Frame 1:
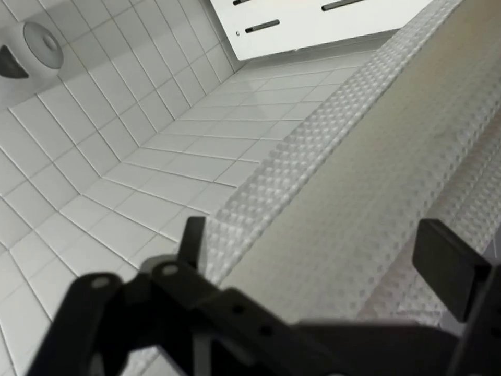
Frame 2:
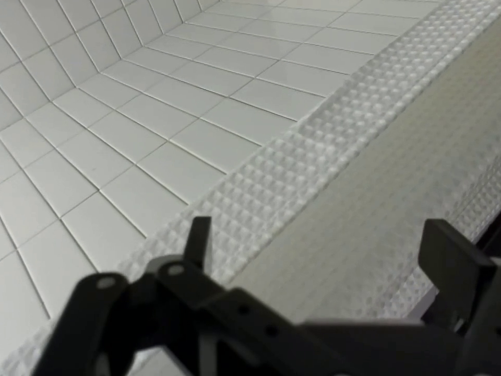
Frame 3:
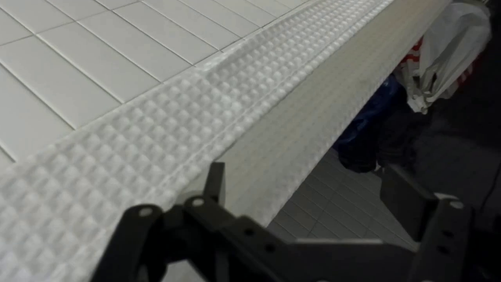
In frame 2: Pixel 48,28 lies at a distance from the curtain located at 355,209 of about 90.2 centimetres.
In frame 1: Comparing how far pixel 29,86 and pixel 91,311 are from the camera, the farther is pixel 29,86.
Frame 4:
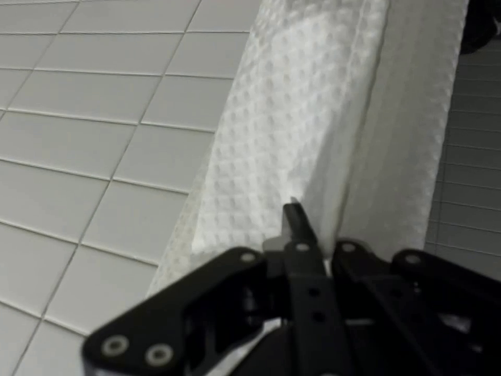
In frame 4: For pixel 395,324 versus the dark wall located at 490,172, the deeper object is the dark wall located at 490,172.
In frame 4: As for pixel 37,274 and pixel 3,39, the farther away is pixel 3,39.
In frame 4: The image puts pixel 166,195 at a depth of 38.6 centimetres.
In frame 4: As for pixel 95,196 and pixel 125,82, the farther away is pixel 125,82.
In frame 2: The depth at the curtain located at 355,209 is 24.1 centimetres.
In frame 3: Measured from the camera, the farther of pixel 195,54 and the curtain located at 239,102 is pixel 195,54.
